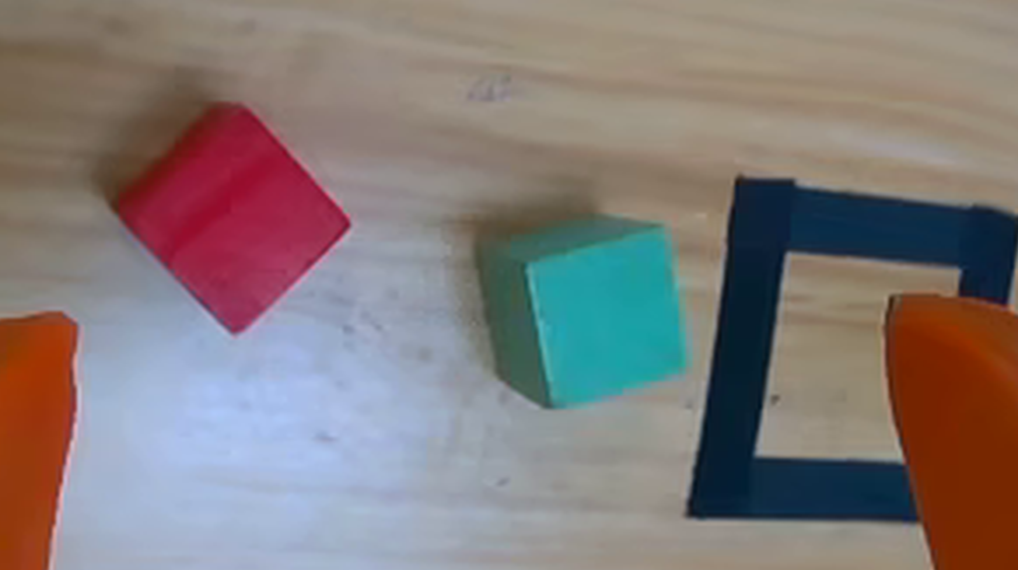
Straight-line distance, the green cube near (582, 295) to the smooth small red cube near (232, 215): 9.2 centimeters.
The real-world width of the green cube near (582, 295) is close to 4.9 centimeters.
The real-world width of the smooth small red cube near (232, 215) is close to 4.2 centimeters.
